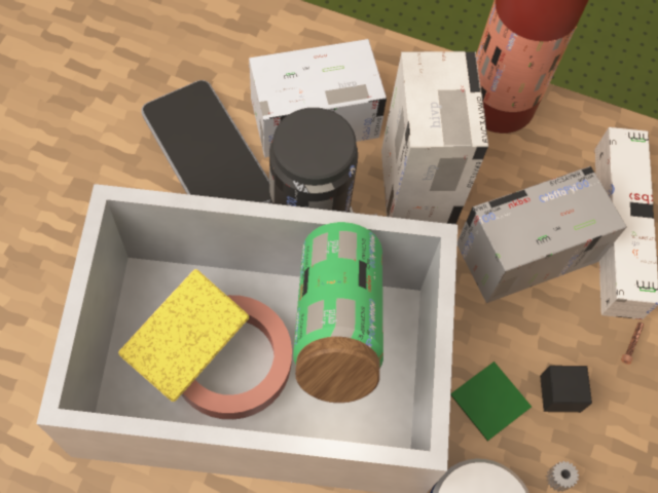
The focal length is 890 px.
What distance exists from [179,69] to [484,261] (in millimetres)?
376

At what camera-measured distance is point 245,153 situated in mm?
875

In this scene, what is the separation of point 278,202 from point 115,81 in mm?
256

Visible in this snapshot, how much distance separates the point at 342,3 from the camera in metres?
1.738

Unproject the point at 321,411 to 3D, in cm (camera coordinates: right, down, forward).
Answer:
(-0.7, 14.4, 77.7)

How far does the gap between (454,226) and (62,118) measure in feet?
1.380

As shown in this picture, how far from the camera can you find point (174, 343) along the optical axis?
733mm

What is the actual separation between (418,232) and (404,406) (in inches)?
6.42

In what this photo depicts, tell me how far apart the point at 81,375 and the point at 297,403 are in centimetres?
18.8

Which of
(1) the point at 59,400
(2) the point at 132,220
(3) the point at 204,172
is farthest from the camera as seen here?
(3) the point at 204,172

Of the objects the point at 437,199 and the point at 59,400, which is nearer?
the point at 59,400

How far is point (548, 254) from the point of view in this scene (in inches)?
30.28

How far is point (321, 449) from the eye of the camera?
2.122ft

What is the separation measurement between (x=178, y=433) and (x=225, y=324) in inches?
4.85

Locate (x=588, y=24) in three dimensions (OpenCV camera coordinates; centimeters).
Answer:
(50.8, -43.5, 174.7)

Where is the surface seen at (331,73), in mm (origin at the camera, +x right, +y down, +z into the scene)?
(2, -165, 845)

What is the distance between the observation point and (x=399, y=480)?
69.5cm

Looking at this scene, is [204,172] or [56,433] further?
[204,172]

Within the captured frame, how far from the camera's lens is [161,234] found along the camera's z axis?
774 millimetres

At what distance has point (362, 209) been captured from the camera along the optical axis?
866 millimetres

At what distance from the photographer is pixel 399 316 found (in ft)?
2.684

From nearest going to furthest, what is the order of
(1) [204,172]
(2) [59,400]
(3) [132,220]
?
1. (2) [59,400]
2. (3) [132,220]
3. (1) [204,172]

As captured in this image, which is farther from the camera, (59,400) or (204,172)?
(204,172)
